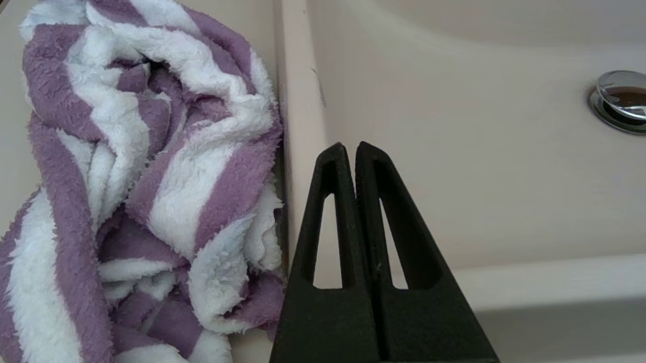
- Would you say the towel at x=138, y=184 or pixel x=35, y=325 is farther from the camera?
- The towel at x=138, y=184
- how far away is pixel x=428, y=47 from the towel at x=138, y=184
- 0.326 m
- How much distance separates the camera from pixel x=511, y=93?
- 0.392 m
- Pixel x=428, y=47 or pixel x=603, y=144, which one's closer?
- Pixel x=603, y=144
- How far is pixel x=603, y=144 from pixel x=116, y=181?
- 0.363 m
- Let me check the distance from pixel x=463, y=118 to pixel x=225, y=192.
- 0.265 m
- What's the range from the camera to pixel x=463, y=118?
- 0.369 m
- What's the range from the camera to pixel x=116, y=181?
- 0.178 m
